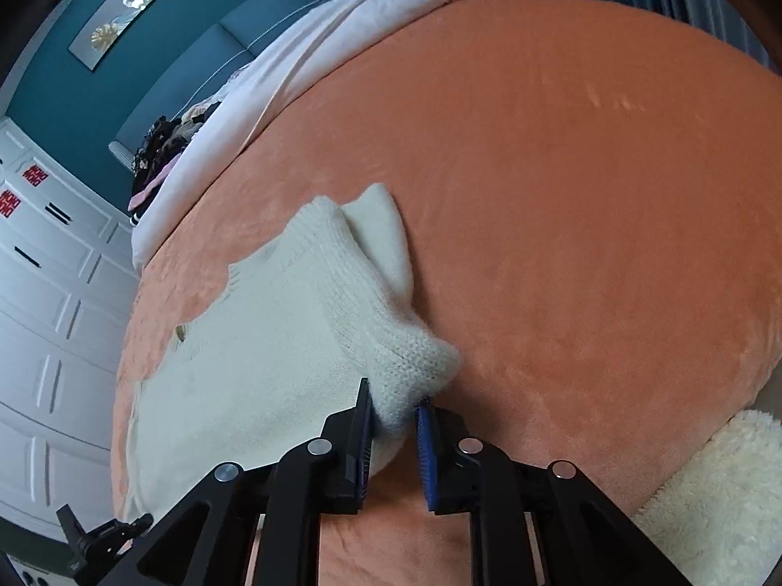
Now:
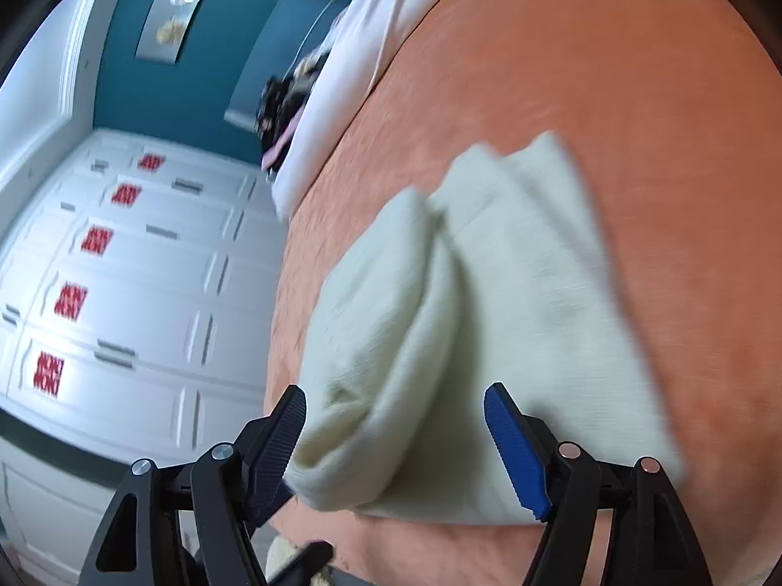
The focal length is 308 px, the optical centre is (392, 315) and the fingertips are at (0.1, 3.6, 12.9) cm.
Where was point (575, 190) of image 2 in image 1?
[389, 226]
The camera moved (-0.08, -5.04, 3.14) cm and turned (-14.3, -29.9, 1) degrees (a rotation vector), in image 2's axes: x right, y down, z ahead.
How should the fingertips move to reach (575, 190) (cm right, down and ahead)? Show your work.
Match in image 1: (389, 226)
Lens distortion: too large to triangulate
Depth by eye ≈ 14.3 cm
Right of the camera ≈ 10.5 cm
Down from the camera ≈ -7.2 cm
From the fingertips = (right, down, depth) - fingertips = (10.5, -7.2, 14.3) - (0.1, 3.6, 12.9) = (10.4, -10.8, 1.4) cm
Between the fingers? no
